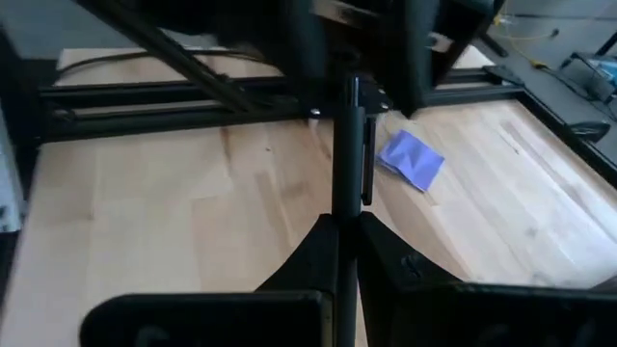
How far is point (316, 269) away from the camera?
2.61 inches

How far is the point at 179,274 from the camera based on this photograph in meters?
0.271

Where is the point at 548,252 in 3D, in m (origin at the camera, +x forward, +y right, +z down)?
(0.361, 0.273, 0.091)

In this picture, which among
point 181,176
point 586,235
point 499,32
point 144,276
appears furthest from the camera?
point 499,32

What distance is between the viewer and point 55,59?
0.412 metres

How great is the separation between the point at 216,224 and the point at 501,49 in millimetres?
3247

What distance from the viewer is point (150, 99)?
1.252 ft

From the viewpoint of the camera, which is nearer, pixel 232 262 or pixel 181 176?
pixel 232 262

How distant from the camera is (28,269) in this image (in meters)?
0.251

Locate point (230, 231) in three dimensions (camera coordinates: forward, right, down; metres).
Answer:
(0.306, -0.082, 0.056)

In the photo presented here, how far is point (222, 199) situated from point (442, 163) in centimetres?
29.3

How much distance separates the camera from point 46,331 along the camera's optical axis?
0.228 metres

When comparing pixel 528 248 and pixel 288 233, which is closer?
pixel 288 233

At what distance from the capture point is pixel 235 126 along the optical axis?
39.8 centimetres

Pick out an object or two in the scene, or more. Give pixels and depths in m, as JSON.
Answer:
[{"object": "thin dark pen", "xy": [349, 145], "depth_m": 0.102}]

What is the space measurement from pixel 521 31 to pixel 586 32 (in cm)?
83.8

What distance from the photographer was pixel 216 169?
35.0 cm

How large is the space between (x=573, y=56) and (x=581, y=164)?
10.357 ft
